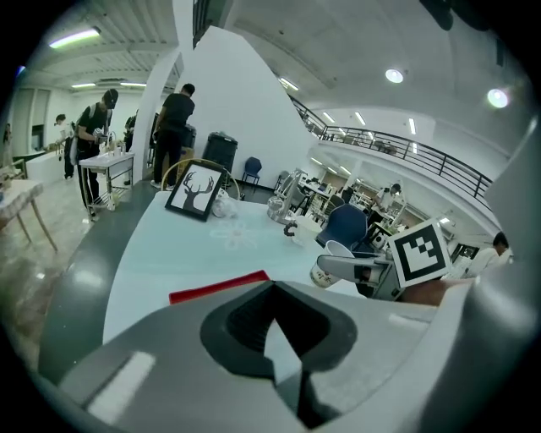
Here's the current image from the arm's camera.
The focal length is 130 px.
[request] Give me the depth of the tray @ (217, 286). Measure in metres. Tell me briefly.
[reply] The tray @ (217, 286) has a depth from the camera of 0.218 metres.
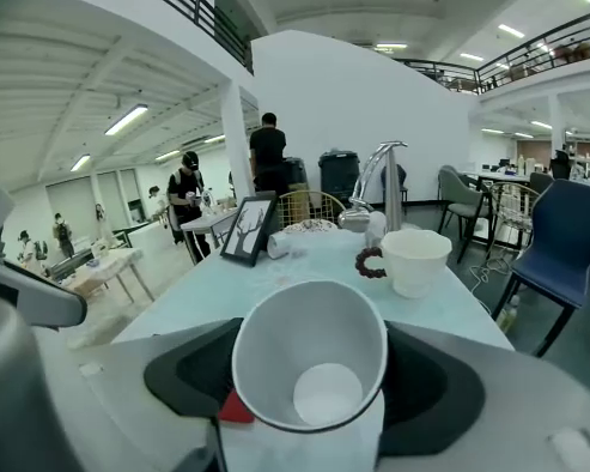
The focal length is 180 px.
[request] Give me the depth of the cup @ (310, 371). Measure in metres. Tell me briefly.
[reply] The cup @ (310, 371) has a depth from the camera of 0.106 metres.
